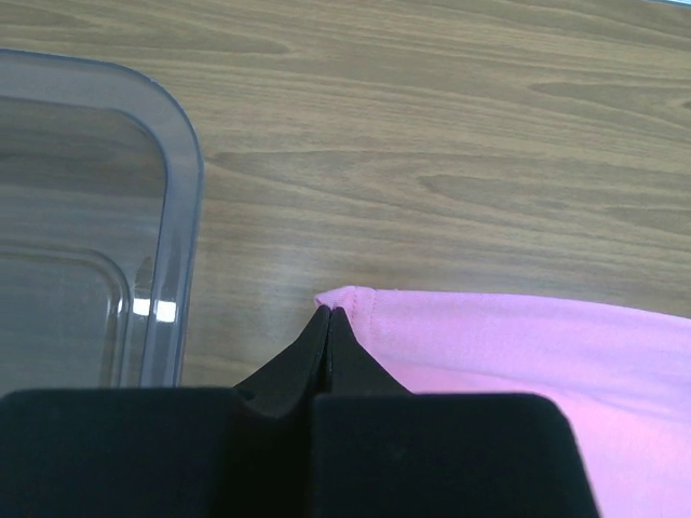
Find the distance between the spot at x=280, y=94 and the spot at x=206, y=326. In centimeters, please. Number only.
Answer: 14
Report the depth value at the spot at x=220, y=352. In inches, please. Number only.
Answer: 9
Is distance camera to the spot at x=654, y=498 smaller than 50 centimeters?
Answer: yes
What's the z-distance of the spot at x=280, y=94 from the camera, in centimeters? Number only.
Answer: 25
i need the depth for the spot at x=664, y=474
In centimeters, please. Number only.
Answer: 23
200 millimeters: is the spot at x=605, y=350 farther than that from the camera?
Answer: yes
